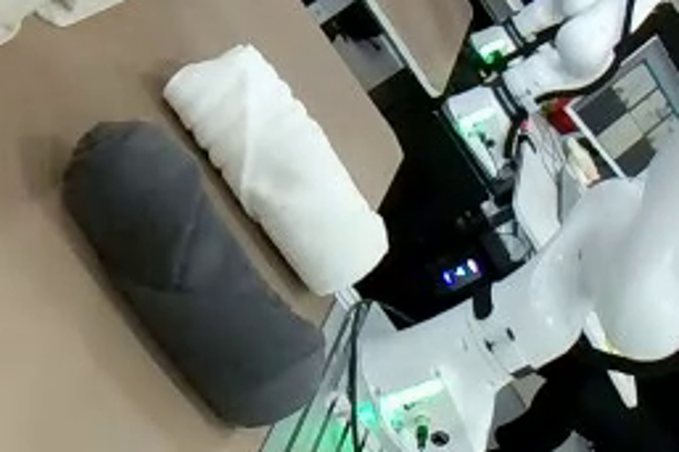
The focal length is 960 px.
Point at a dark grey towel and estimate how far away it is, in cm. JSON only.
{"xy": [249, 358], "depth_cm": 57.0}
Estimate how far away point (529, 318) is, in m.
1.042
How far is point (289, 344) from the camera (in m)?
0.578
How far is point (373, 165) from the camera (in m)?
1.068
